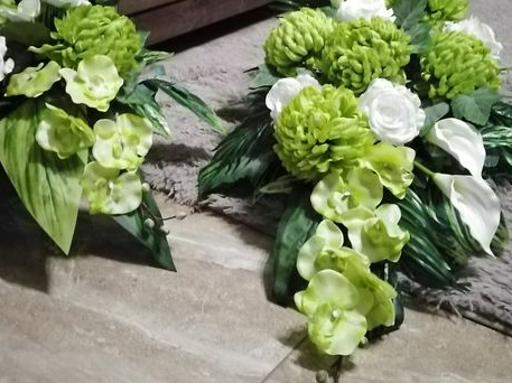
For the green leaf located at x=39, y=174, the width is 0.09 m.
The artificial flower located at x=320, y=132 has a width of 0.12 m.
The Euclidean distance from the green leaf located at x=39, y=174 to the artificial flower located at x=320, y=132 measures 0.37 m.
